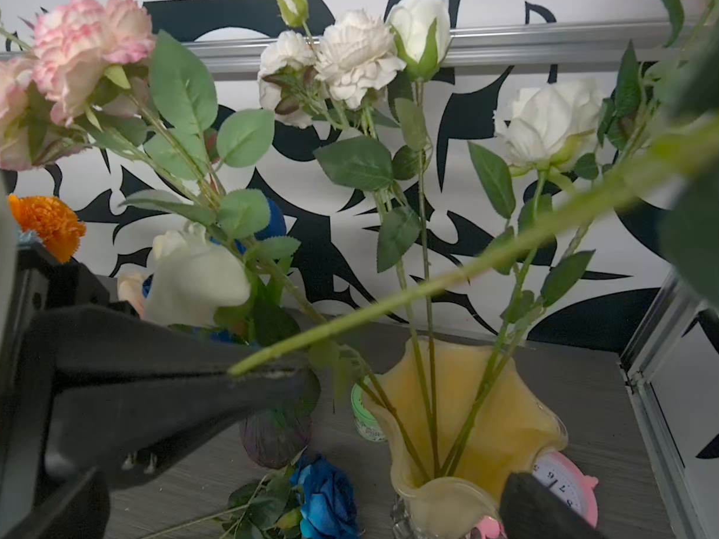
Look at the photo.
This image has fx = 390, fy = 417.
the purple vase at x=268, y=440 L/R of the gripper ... Left
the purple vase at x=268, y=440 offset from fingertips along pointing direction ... 0.272 meters
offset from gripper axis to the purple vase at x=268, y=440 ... Left 0.065 meters and down 0.296 meters
